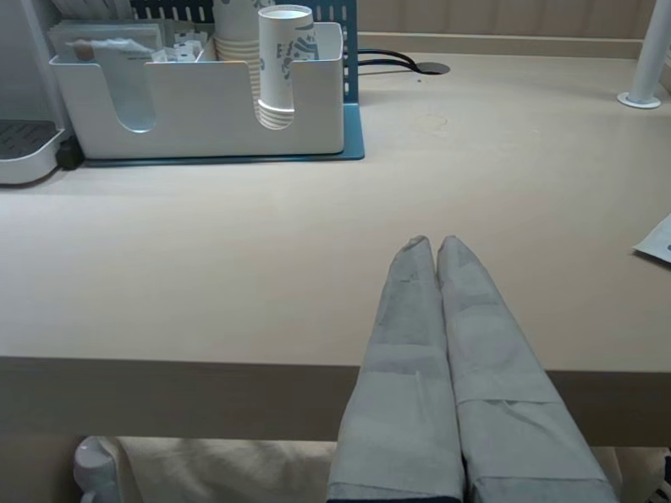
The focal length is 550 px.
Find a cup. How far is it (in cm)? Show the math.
Position in the image: (287, 41)
Endpoints: (260, 57), (318, 57)
Span in the image = 318 - 260 = 58 px
Actual span ≈ 5.8 cm
Distance from the camera = focal length · actual span / span in the image = 550 · 5.8 / 58 = 55.0 cm
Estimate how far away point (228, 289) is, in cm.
43.5
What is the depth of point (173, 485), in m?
0.70
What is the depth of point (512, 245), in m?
0.49
